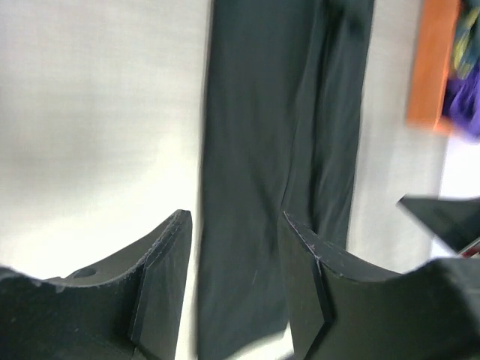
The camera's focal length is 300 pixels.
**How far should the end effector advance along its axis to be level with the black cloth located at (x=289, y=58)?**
Looks like 205 millimeters.

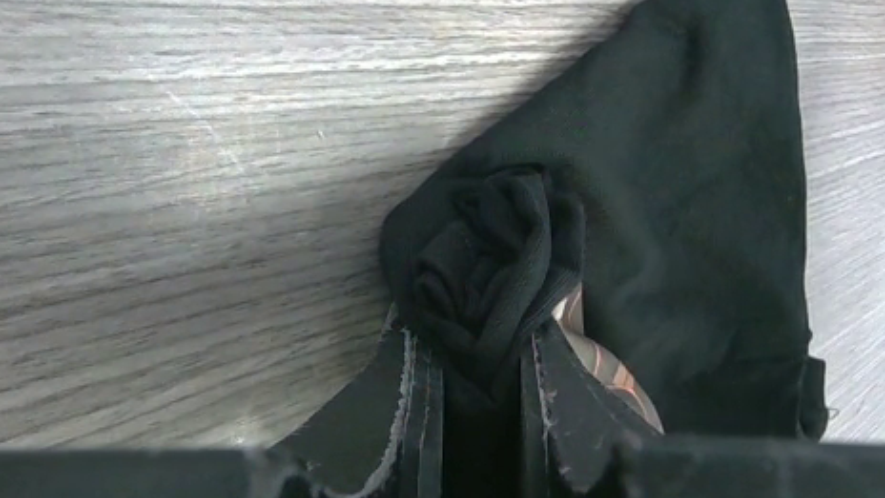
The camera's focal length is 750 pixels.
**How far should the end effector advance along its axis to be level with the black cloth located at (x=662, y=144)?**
Looks like 68 millimeters.

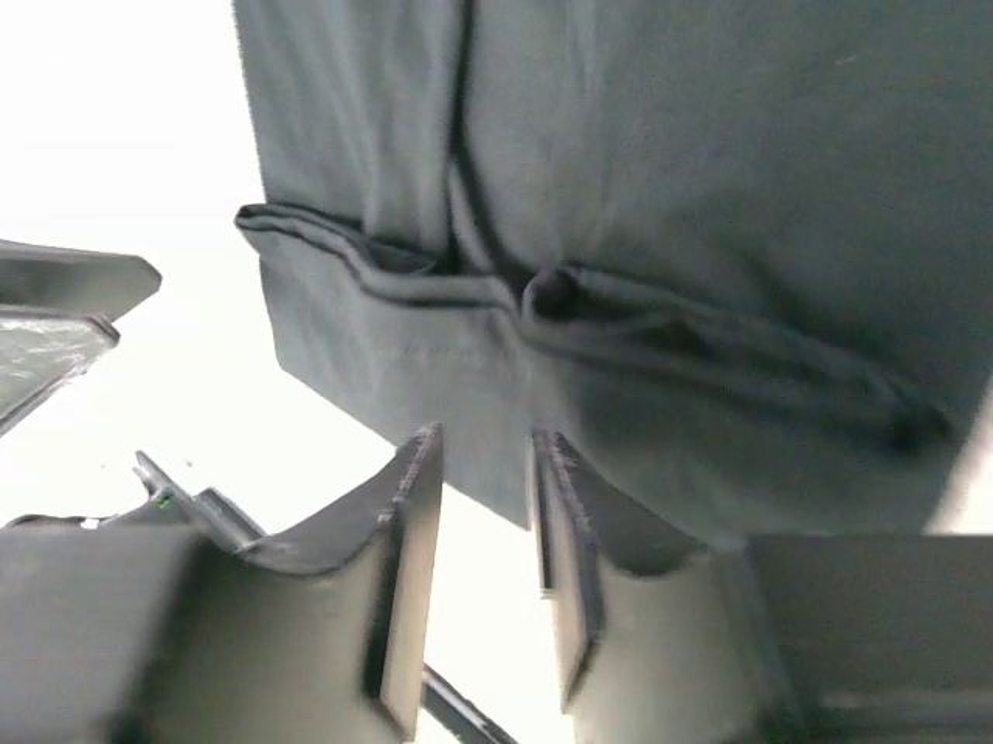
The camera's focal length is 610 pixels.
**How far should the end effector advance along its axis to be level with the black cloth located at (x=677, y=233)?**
Looks like 31 millimeters.

